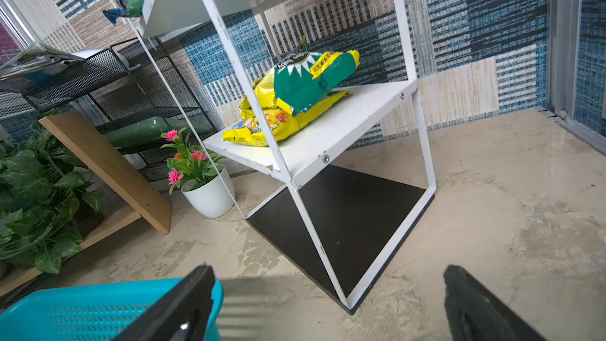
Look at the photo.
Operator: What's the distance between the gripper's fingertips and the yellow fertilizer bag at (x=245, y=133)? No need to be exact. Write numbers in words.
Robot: two hundred twenty-two millimetres
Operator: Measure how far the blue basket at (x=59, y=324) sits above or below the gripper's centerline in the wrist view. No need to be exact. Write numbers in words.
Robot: two hundred forty-three millimetres down
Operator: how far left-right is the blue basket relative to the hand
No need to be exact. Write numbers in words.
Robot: three hundred forty-eight millimetres to the left
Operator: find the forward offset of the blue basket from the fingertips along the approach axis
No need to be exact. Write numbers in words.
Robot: one hundred fifteen millimetres
